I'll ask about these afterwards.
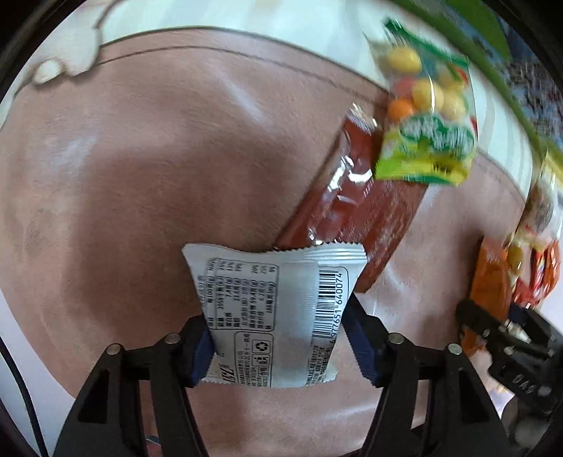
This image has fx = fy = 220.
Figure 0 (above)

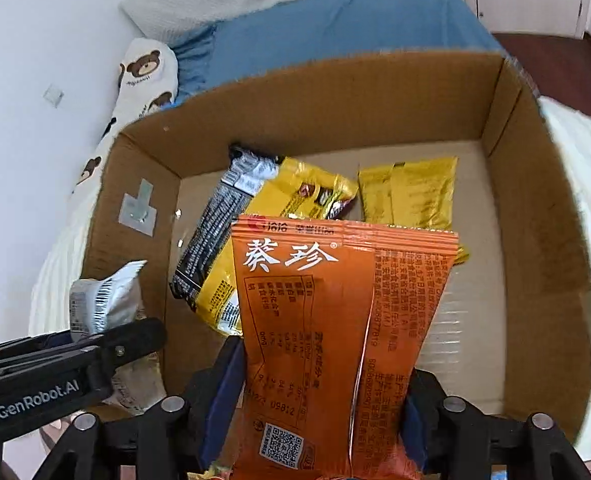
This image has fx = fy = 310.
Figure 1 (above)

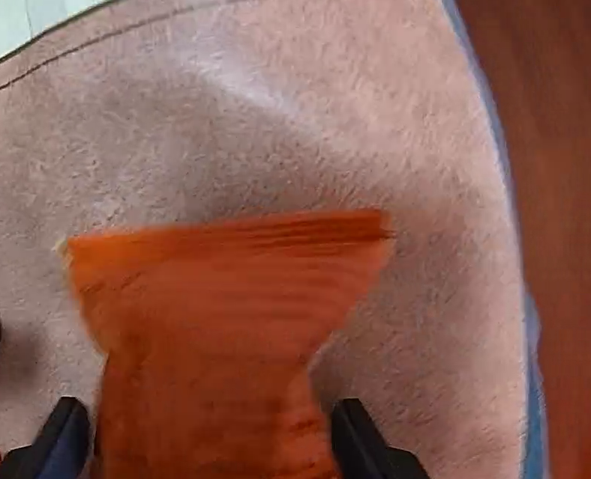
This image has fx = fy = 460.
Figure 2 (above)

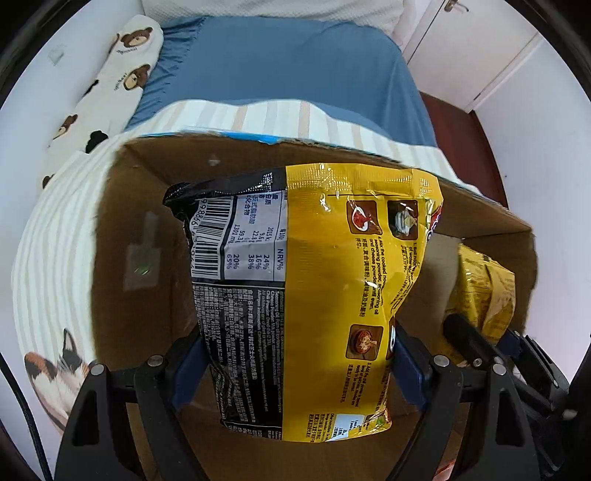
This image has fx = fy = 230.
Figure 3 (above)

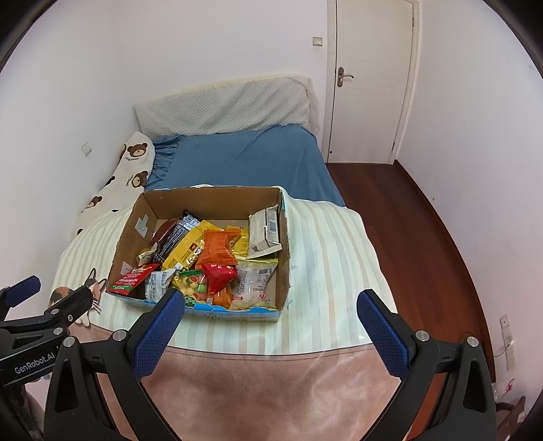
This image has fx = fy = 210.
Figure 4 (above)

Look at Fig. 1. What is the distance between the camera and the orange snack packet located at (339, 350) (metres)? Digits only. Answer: 0.086
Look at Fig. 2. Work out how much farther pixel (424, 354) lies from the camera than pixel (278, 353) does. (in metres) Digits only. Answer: 0.022
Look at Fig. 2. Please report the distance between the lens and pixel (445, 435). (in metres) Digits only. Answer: 0.124
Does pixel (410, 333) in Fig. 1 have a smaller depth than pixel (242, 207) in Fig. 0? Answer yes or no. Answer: yes
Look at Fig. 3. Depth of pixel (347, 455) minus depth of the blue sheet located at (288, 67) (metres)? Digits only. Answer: -0.556
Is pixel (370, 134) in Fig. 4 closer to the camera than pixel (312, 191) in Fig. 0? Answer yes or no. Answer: no
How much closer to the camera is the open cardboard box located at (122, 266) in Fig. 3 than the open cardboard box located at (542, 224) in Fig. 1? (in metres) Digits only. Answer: 0.051
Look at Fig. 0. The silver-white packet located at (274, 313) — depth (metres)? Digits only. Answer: 0.085
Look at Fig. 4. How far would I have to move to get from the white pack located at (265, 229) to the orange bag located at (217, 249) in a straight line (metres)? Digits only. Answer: 0.113
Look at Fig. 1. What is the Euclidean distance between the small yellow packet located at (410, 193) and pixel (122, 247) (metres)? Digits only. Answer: 0.281
